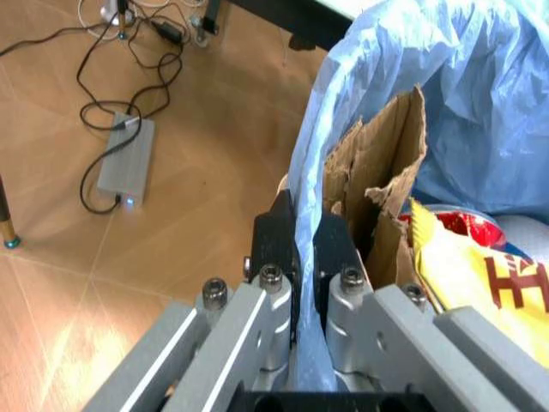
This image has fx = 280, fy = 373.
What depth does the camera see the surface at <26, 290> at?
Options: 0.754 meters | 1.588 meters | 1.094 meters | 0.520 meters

0.754 meters

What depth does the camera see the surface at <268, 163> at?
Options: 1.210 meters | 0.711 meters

1.210 meters

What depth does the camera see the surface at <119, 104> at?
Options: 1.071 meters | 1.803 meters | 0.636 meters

1.071 meters

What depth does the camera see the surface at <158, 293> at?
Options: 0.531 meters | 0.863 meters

0.863 meters

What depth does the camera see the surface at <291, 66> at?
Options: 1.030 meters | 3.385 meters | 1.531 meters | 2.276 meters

1.531 meters

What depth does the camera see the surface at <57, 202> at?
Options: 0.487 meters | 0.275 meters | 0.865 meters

0.865 meters

